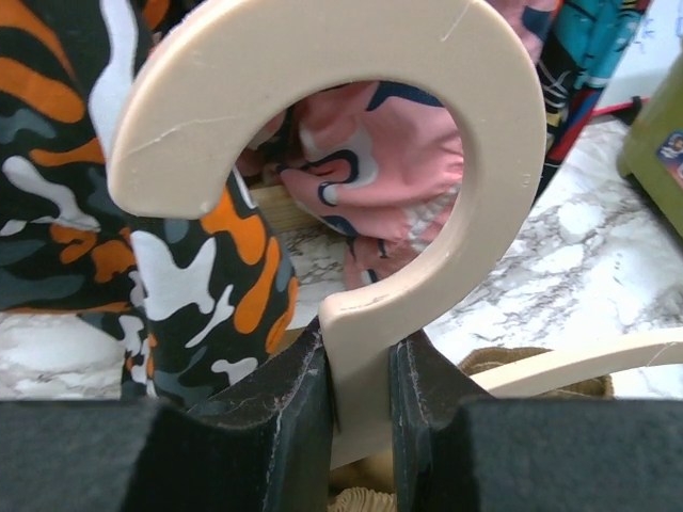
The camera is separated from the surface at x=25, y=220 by 201 millimetres.
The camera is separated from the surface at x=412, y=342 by 108 millimetres.
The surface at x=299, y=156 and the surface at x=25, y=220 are 206 millimetres apart.
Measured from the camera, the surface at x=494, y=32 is 73 millimetres away.
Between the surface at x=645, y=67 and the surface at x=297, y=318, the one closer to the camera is the surface at x=297, y=318.
